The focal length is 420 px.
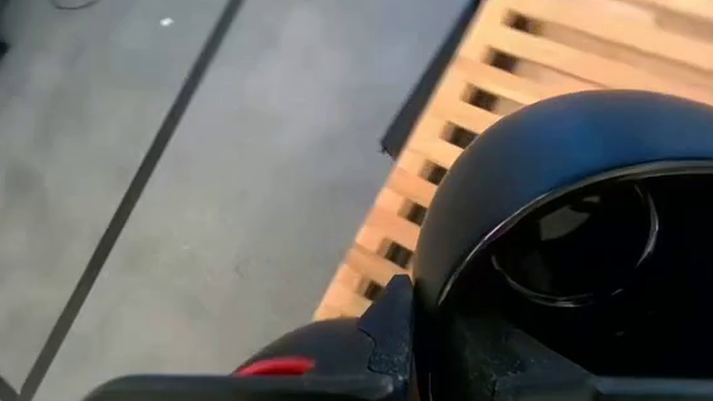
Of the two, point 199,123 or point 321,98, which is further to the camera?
point 199,123

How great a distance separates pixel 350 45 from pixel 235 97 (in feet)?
1.501

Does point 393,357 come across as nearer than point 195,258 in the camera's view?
Yes

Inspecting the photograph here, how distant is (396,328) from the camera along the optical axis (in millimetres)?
73

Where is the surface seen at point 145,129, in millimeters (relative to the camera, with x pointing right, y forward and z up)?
(-815, 1665, 272)

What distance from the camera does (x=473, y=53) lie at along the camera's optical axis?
257 mm

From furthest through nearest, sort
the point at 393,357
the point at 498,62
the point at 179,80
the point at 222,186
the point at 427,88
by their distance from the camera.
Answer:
the point at 179,80, the point at 222,186, the point at 427,88, the point at 498,62, the point at 393,357

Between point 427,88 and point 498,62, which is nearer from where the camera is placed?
point 498,62

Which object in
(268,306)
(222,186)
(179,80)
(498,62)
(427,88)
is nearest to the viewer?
(498,62)

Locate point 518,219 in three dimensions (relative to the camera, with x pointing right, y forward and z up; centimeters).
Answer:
(3.2, 8.0, -0.4)

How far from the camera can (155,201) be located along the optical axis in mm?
1572

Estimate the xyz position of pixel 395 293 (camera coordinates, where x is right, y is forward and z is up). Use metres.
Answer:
(0.009, 0.091, -0.020)

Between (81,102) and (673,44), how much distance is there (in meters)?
2.087

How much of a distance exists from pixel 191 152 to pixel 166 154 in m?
0.111

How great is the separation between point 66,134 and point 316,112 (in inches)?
44.51

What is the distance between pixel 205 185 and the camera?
151.5 cm

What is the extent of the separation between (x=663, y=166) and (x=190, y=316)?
1.536 metres

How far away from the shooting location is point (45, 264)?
1.672 metres

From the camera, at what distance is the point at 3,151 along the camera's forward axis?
6.225 ft

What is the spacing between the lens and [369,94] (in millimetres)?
1373

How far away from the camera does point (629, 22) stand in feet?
0.750

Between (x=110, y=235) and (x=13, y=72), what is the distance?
102.2 centimetres

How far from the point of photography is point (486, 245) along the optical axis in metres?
0.082
